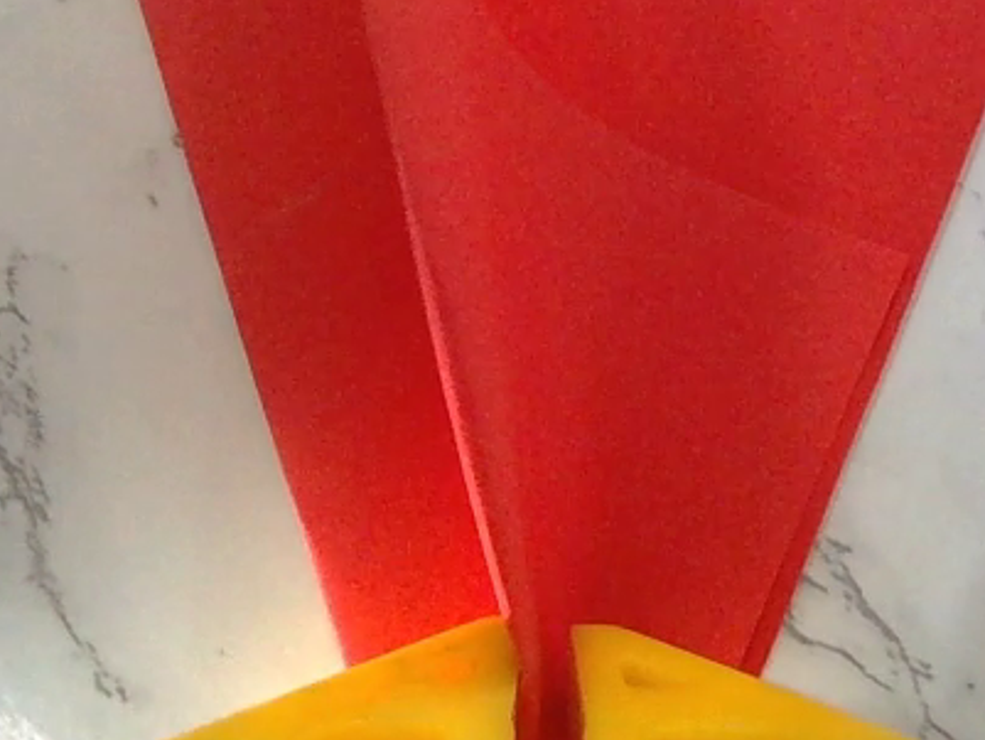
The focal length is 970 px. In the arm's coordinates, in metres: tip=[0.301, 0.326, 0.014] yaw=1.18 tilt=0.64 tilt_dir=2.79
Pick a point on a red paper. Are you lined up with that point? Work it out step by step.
Red paper: pixel (583, 25)
Spot straight below the gripper: (554, 667)
Gap right in the picture: about 0.003 m
Gap up in the picture: about 0.066 m
Picture right, in the arm's axes = (cos(yaw), sin(yaw)) = (cos(1.18), sin(1.18)) = (0.381, 0.925)
Picture up, in the arm's axes = (-sin(yaw), cos(yaw)) = (-0.925, 0.381)
Move = gap right * picture right + gap up * picture up = 0.003 * (0.381, 0.925) + 0.066 * (-0.925, 0.381) = (-0.060, 0.028) m
Goal = tip + move = (0.301, 0.326) + (-0.060, 0.028) = (0.241, 0.354) m
Distance to move = sqrt((-0.060)^2 + 0.028^2) = 0.066 m
Lined up (within 0.02 m)? 0.066 >= 0.02, so no
